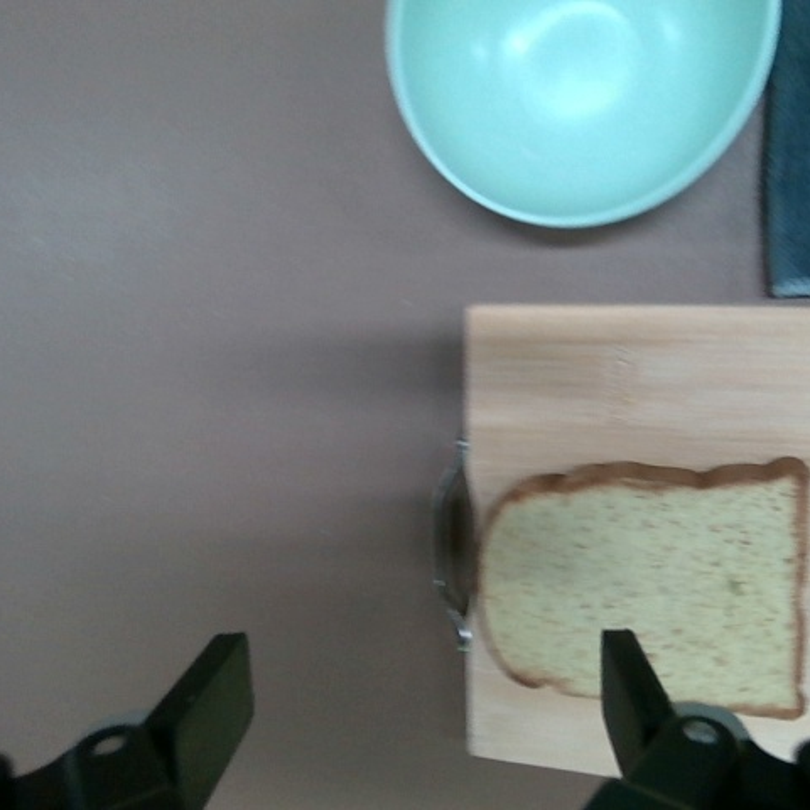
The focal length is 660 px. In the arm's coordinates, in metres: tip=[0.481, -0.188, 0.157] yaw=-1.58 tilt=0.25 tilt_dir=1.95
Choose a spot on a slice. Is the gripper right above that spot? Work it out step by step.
Slice: pixel (685, 557)
Where the gripper would land: (516, 469)
Error right in the picture ≈ 0.077 m
Error up in the picture ≈ -0.031 m
Picture right, in the arm's axes = (cos(yaw), sin(yaw)) = (cos(-1.58), sin(-1.58)) = (-0.009, -1.000)
Picture up, in the arm's axes = (-sin(yaw), cos(yaw)) = (1.000, -0.009)
Move = error right · picture right + error up · picture up = 0.077 · (-0.009, -1.000) + (-0.031) · (1.000, -0.009) = (-0.032, -0.077) m
Goal = tip + move = (0.481, -0.188) + (-0.032, -0.077) = (0.449, -0.265) m
Length of the move = √((-0.032)² + (-0.077)²) = 0.083 m
Lined up (within 0.02 m)? 0.083 ≥ 0.02, so no
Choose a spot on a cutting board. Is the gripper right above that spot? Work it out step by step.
Cutting board: pixel (680, 387)
Where the gripper would land: (516, 469)
Error right in the picture ≈ 0.072 m
Error up in the picture ≈ 0.042 m
Picture right, in the arm's axes = (cos(yaw), sin(yaw)) = (cos(-1.58), sin(-1.58)) = (-0.009, -1.000)
Picture up, in the arm's axes = (-sin(yaw), cos(yaw)) = (1.000, -0.009)
Move = error right · picture right + error up · picture up = 0.072 · (-0.009, -1.000) + 0.042 · (1.000, -0.009) = (0.041, -0.072) m
Goal = tip + move = (0.481, -0.188) + (0.041, -0.072) = (0.522, -0.260) m
Length of the move = √(0.041² + (-0.072)²) = 0.083 m
Lined up (within 0.02 m)? 0.083 ≥ 0.02, so no
